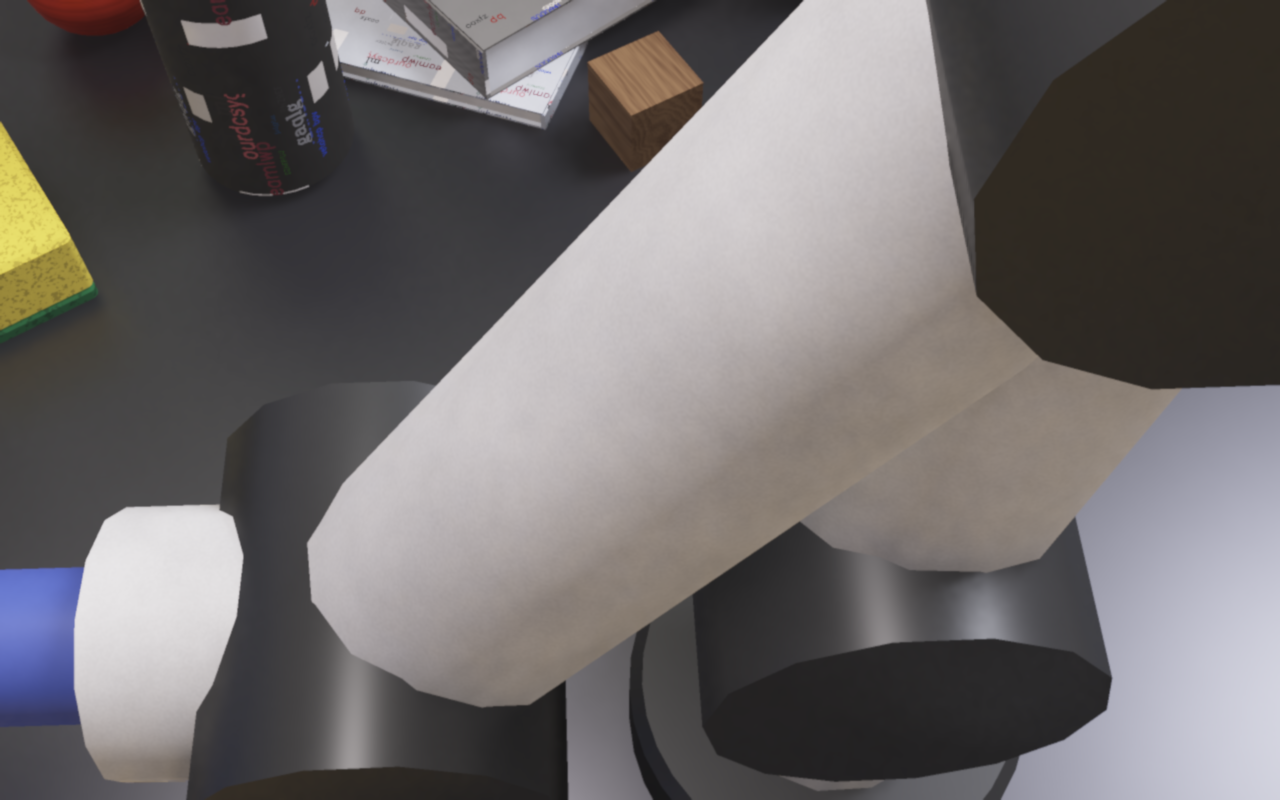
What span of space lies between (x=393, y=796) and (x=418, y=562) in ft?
0.217

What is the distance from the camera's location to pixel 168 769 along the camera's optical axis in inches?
14.78

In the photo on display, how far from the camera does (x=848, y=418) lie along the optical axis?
0.252 meters

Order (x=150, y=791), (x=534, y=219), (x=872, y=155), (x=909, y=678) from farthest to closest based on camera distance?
(x=534, y=219) → (x=150, y=791) → (x=909, y=678) → (x=872, y=155)

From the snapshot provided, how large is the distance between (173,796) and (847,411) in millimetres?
316

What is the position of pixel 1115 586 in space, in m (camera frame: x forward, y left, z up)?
(0.516, -0.166, -0.065)

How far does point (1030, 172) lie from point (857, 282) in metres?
0.054

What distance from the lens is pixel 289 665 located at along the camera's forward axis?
34.5 cm

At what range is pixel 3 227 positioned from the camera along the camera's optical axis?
0.549 meters

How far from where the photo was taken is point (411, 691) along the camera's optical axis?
1.118 ft

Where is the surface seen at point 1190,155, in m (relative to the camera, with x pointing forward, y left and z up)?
(0.178, -0.066, 0.030)

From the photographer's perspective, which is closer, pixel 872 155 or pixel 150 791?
pixel 872 155

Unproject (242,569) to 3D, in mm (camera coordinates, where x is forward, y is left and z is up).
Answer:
(368, 99, -42)

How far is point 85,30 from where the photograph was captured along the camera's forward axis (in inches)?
24.88

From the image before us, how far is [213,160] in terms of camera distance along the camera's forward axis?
1.930 feet

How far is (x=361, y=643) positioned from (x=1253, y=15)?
9.59 inches

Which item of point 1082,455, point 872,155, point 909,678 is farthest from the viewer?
point 909,678

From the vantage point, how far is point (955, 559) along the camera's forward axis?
0.309 meters

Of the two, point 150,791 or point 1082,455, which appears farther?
point 150,791

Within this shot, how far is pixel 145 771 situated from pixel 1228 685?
0.345 m

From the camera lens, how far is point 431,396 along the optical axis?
0.332 meters

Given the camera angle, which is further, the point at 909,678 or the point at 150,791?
the point at 150,791

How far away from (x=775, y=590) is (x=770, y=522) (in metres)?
0.043
